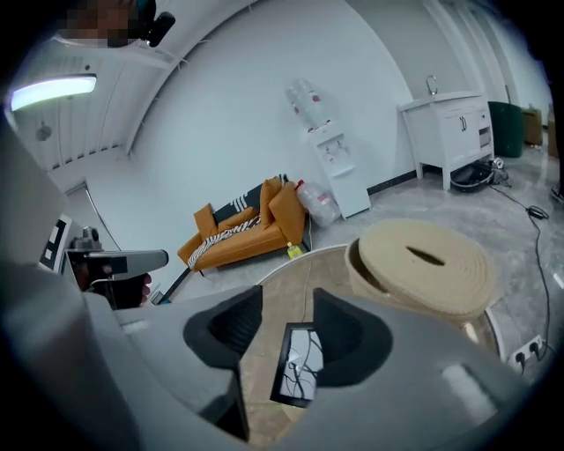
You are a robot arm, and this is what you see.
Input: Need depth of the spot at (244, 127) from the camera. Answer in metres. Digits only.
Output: 1.28
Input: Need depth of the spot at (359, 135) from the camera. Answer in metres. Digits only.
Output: 1.14
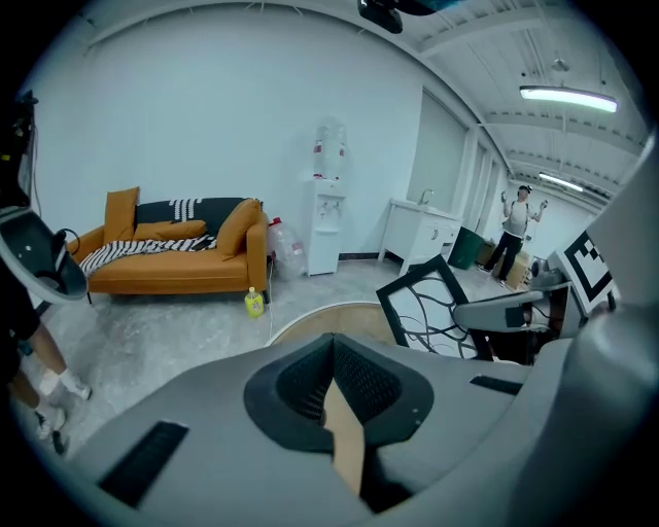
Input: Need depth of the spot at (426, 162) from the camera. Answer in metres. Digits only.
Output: 1.85
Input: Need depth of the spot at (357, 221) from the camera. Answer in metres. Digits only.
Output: 1.76
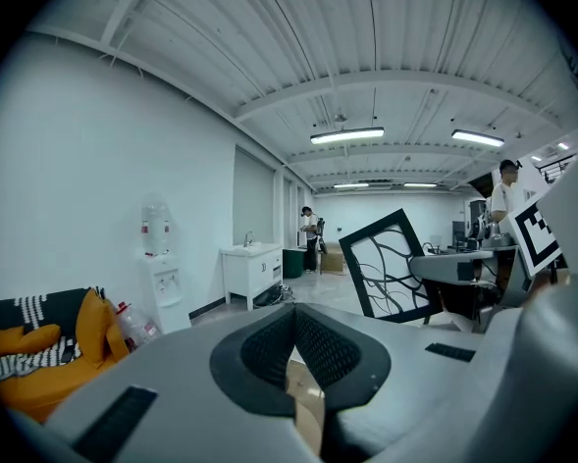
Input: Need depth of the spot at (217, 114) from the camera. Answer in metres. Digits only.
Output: 1.80
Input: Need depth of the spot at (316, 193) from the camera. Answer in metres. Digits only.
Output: 5.34
